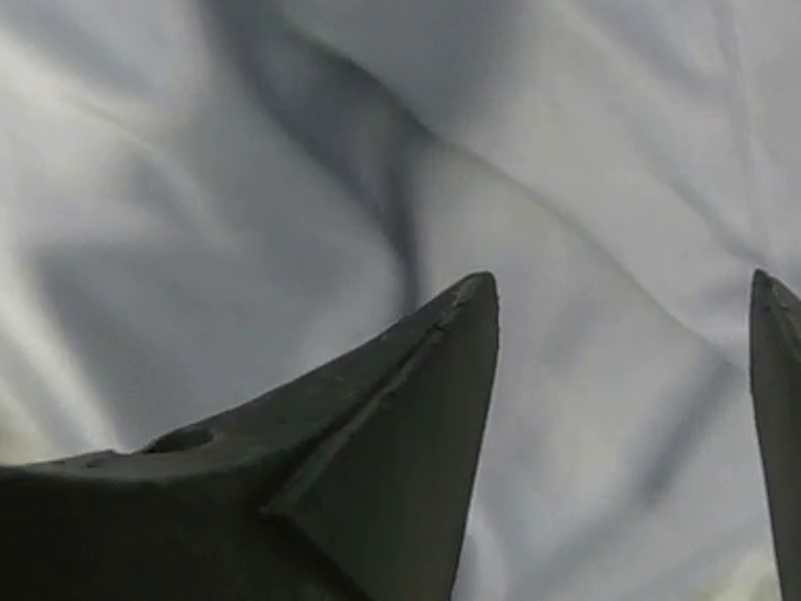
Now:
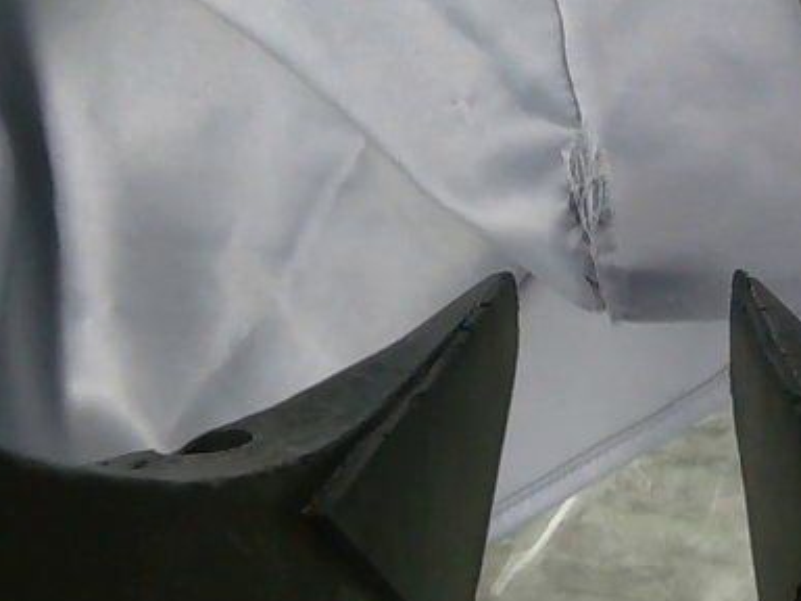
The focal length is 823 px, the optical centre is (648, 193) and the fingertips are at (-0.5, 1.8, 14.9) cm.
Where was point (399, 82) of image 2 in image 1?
[643, 239]
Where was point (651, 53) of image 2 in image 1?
out of view
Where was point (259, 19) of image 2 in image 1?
[562, 199]
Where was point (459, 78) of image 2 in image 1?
[686, 233]
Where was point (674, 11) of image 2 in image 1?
out of view
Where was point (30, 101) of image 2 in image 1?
[412, 252]
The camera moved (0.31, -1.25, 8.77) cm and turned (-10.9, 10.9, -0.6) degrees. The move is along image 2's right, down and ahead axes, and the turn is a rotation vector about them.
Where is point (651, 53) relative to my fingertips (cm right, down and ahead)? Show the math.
Same point in image 1: out of view, so can't triangulate
Depth by eye ~ 17.7 cm
Right of the camera = (x - centre x) * depth / focal length = (651 - 648) * 17.7 / 823 = 0.1 cm
Down from the camera = (y - centre y) * depth / focal length = (53 - 193) * 17.7 / 823 = -3.0 cm
From the fingertips = (right, down, depth) - fingertips = (0.1, -3.0, 17.7) - (-0.5, 1.8, 14.9) = (0.6, -4.8, 2.8) cm
Would closing now pinch that exact spot? no
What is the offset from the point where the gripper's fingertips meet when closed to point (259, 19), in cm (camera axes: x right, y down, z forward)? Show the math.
Same point in image 1: (562, 199)
Lens distortion: small
Corrected for the turn = (562, 199) rotated by (10.9, -10.9, 0.6) degrees = (396, 35)
Parallax in x = 396 - 259 = 137 px
Pixels from centre = 396 - 648 = -252 px
Depth = (focal length * move right - pixels from centre * move ahead) / parallax = (823 * 0.31 - (-252) * 8.77) / 137 = (255.13 - (-2210.04)) / 137 = 2465.17 / 137 = 18.0 cm
Right of the camera = (x - centre x) * depth / focal length = (259 - 648) * 18.0 / 823 = -8.5 cm
Down from the camera = (y - centre y) * depth / focal length = (19 - 193) * 18.0 / 823 = -3.8 cm
From the fingertips = (right, down, depth) - fingertips = (-8.5, -3.8, 18.0) - (-0.5, 1.8, 14.9) = (-8.0, -5.6, 3.1) cm
Would closing now pinch that exact spot? no
